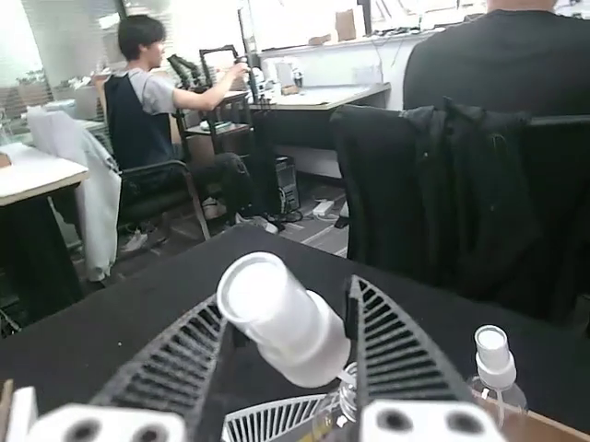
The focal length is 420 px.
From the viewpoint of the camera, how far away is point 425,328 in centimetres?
46.7

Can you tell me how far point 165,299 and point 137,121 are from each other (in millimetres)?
1430

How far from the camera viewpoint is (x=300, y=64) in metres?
2.619

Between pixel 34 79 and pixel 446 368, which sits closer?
pixel 446 368

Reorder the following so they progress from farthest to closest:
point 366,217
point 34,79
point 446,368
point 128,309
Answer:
point 34,79
point 366,217
point 128,309
point 446,368

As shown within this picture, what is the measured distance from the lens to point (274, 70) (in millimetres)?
2623

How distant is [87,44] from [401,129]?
8.441ft

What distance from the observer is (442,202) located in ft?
2.221

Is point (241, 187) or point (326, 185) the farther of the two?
point (326, 185)

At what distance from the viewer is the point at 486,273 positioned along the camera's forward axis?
687 millimetres

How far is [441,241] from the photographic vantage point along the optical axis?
27.93 inches

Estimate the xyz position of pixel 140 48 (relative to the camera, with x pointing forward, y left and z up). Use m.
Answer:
(1.814, 0.647, 0.726)

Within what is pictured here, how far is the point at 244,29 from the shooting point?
2852 millimetres

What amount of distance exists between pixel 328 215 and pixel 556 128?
1.642 m

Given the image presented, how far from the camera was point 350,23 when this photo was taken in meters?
2.369

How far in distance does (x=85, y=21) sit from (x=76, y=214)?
1.648 metres

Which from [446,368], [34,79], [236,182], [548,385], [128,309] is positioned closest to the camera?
[446,368]

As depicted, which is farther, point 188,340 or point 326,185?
point 326,185

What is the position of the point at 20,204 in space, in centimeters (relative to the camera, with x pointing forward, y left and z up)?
(132.0, 84.8, 3.6)

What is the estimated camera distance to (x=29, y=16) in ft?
7.950

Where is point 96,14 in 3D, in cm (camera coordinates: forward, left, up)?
(260.0, 120.2, 125.3)

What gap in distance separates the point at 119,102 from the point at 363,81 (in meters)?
1.297
